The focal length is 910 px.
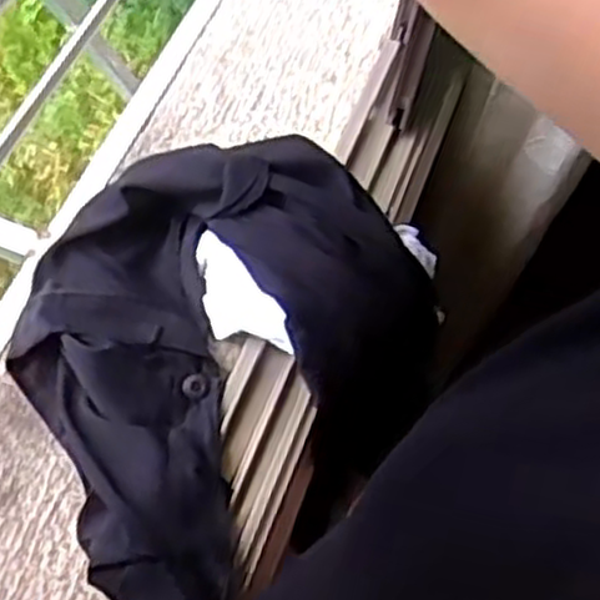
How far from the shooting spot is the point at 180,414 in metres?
0.716

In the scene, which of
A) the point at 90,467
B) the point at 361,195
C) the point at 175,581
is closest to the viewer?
the point at 175,581

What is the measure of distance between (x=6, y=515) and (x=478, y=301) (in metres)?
0.557

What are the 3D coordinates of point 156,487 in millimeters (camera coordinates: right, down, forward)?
(-103, 134, 661)

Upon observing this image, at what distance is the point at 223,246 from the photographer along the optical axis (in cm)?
74.8

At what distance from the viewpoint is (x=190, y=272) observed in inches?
30.39

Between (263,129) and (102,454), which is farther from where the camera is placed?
(263,129)

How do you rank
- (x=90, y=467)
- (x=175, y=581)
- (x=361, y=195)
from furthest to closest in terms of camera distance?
(x=361, y=195) → (x=90, y=467) → (x=175, y=581)

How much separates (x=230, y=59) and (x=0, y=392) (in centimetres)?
41.5

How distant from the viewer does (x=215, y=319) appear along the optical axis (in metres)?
0.758

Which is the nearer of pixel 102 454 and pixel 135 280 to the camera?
pixel 102 454

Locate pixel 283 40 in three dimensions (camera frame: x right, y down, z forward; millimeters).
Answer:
(-17, -274, 957)

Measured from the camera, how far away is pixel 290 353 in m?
0.733

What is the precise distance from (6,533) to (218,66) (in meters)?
0.499

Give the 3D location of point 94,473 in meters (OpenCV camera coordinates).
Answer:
(-0.151, 0.127, 0.676)

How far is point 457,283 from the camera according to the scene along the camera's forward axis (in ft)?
3.326

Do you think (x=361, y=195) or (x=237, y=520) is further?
(x=361, y=195)

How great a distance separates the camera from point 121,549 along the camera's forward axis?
635 millimetres

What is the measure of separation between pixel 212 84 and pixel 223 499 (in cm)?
44.7

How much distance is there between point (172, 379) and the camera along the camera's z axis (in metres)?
0.731

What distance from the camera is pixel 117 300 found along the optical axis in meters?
0.766

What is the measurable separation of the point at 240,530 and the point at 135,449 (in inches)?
3.84

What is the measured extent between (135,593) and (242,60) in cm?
55.2
